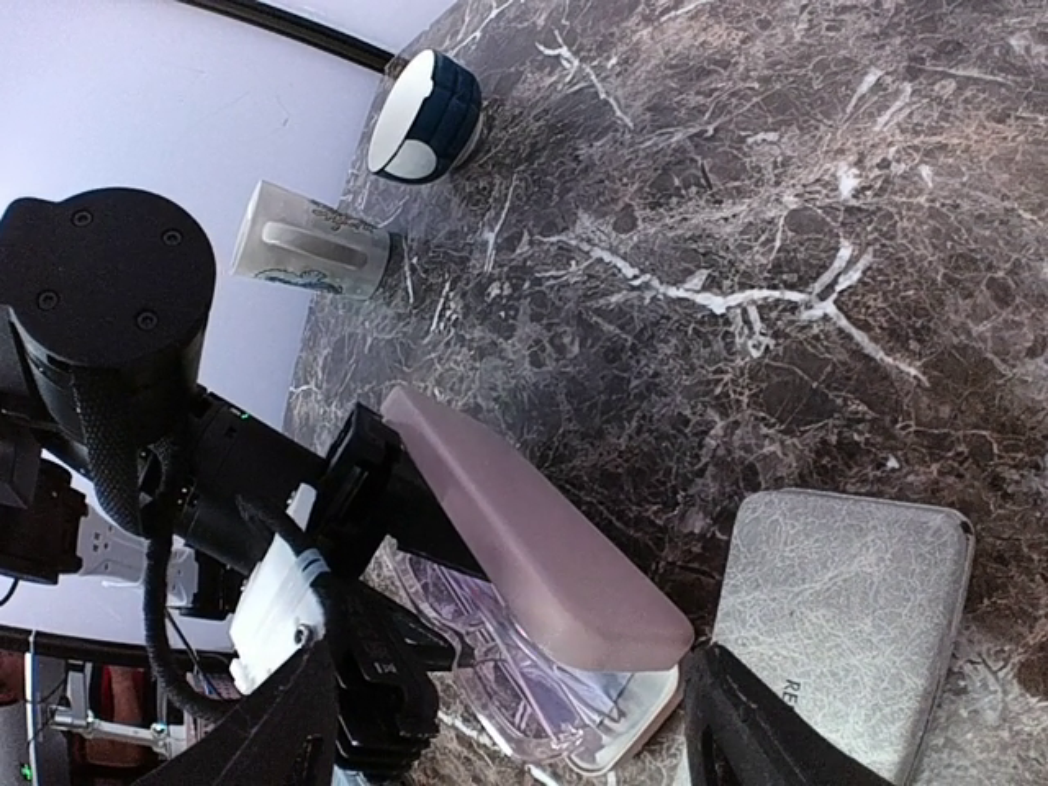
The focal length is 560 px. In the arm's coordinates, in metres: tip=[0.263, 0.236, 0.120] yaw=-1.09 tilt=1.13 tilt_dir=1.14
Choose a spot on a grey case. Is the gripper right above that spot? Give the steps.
Grey case: pixel (845, 588)
Where the gripper would land: (787, 624)
Error right in the image: about 0.034 m
Error up in the image: about 0.011 m
Image right, in the arm's axes = (cos(yaw), sin(yaw)) = (cos(-1.09), sin(-1.09)) = (0.462, -0.887)
Image up, in the arm's axes = (-sin(yaw), cos(yaw)) = (0.887, 0.462)
Move = error right * image right + error up * image up = 0.034 * (0.462, -0.887) + 0.011 * (0.887, 0.462) = (0.025, -0.025) m
Target = tip + move = (0.263, 0.236) + (0.025, -0.025) = (0.288, 0.211) m
Distance to move = sqrt(0.025^2 + (-0.025)^2) = 0.035 m
Lined up (within 0.02 m)? 0.035 >= 0.02, so no
